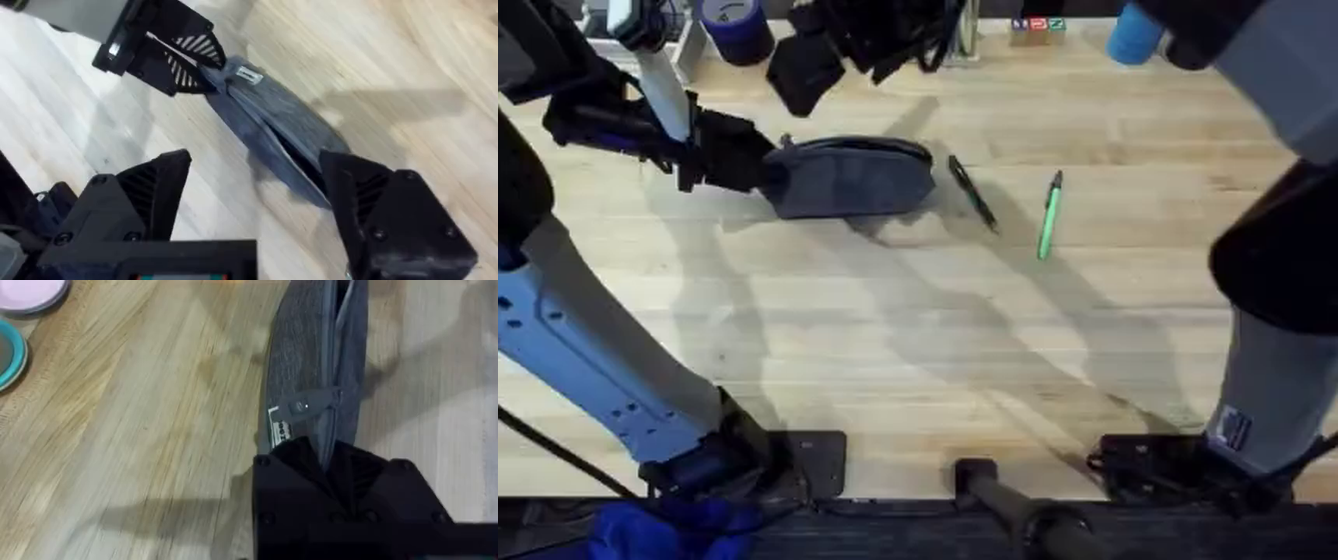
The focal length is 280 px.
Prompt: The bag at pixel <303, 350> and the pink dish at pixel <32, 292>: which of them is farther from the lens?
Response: the pink dish

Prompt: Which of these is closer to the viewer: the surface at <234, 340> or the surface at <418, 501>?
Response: the surface at <418, 501>

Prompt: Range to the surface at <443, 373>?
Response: 30.1 centimeters

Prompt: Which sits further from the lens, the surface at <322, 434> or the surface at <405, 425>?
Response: the surface at <405, 425>

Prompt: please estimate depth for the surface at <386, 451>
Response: 26.8 centimeters

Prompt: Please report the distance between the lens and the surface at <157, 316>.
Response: 29.4 centimeters

